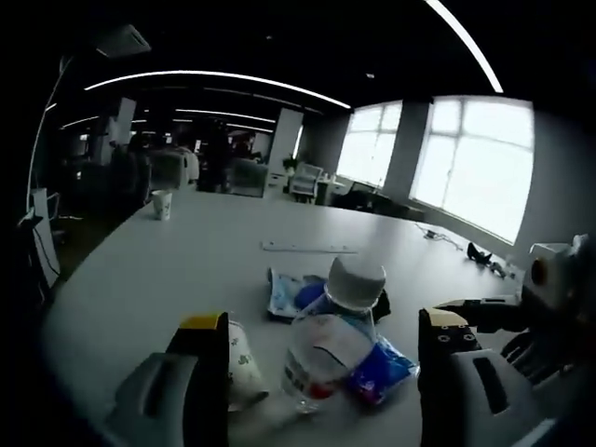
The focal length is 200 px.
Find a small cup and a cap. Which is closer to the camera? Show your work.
Small cup: pixel (162, 197), depth ≈ 43.7 cm
Cap: pixel (355, 286), depth ≈ 9.5 cm
Comparison: 9.5 < 43.7
Answer: cap
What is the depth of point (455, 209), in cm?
207.1
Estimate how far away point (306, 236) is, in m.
0.632
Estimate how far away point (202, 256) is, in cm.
36.6
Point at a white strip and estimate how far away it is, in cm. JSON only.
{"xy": [299, 88], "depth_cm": 338.1}
